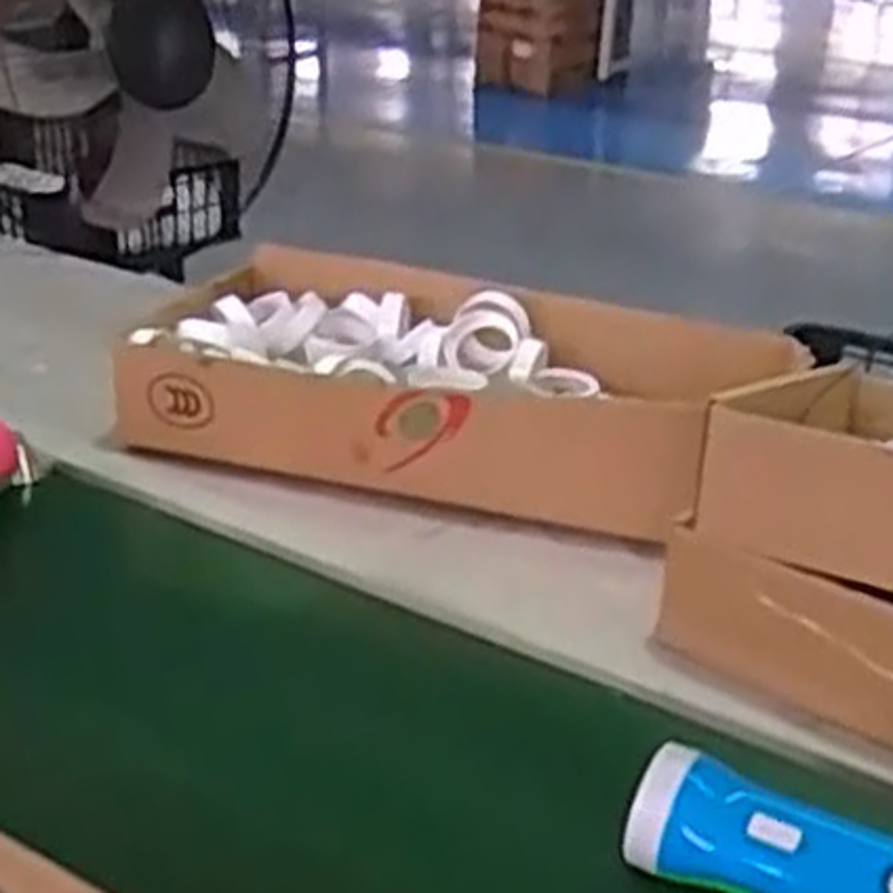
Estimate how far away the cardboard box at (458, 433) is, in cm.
96.8
